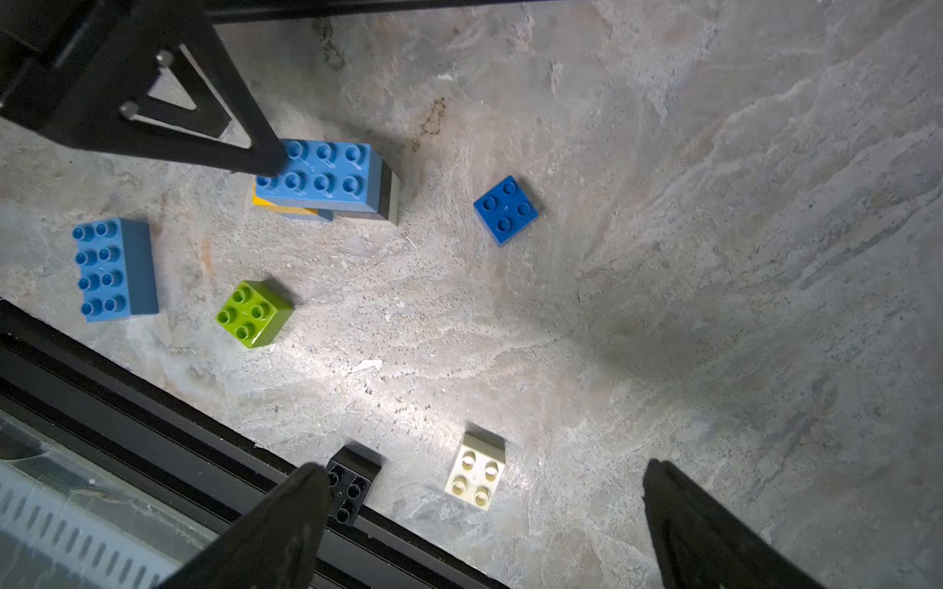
Is the white brick seen at <475, 472> wider than 0.015 metres across?
Yes
Toward the white brick seen at <475, 472>, how far does the black brick seen at <349, 484> need to go in each camera direction: left/right, up/down, forward/back?
0.082 metres to the right, then 0.006 metres up, then 0.003 metres forward
